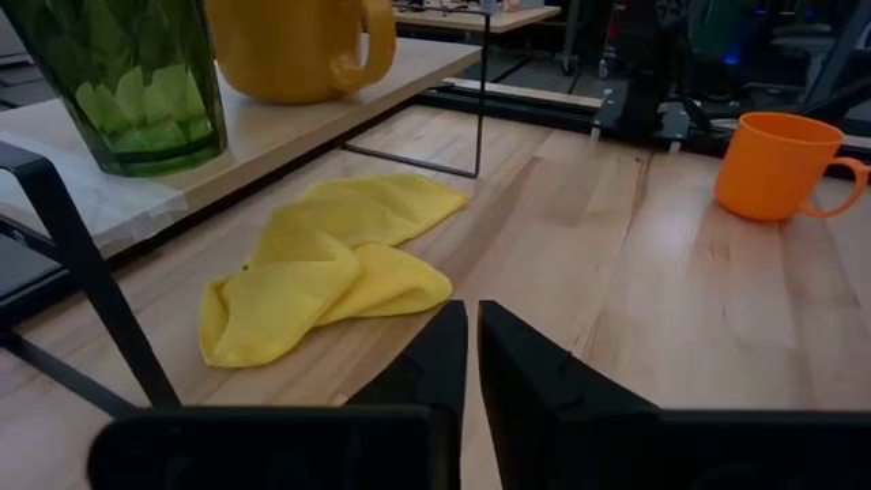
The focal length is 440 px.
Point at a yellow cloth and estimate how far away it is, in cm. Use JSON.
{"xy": [324, 274], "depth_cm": 31.3}
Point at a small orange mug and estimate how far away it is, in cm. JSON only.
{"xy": [784, 144], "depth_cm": 41.3}
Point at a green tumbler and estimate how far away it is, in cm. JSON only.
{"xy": [119, 49], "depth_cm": 18.4}
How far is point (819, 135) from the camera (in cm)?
43.8
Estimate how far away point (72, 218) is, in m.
0.161
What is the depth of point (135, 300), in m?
0.359
